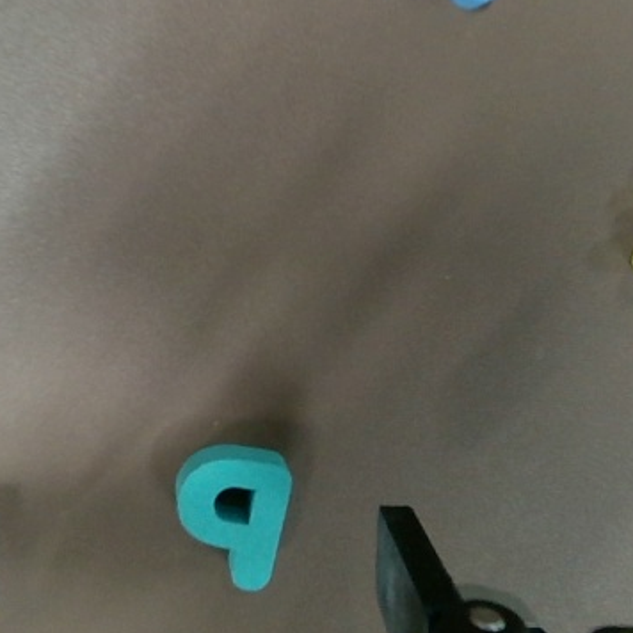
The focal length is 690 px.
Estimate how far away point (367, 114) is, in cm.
15.6
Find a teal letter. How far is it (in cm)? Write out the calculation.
Pixel: (232, 488)
Opposite edges: (178, 503), (281, 525)
Apparent span = sqrt((281 - 178)**2 + (525 - 503)**2) = 105 px
True span ~ 2.4 cm
Distance from the camera = focal length * true span / apparent span = 690 * 2.4 / 105 = 15.8 cm
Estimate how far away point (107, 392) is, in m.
0.156
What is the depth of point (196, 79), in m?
0.151
